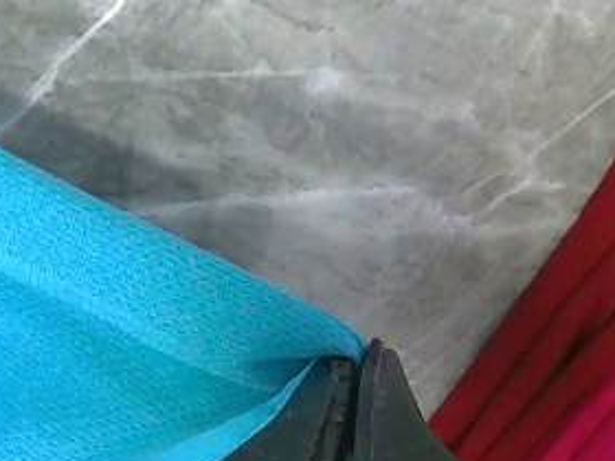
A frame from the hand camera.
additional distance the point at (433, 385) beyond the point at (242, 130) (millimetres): 44
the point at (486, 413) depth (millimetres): 229
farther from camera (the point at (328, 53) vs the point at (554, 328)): point at (554, 328)
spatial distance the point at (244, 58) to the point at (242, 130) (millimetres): 16
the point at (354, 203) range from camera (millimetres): 207
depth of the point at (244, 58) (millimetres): 186
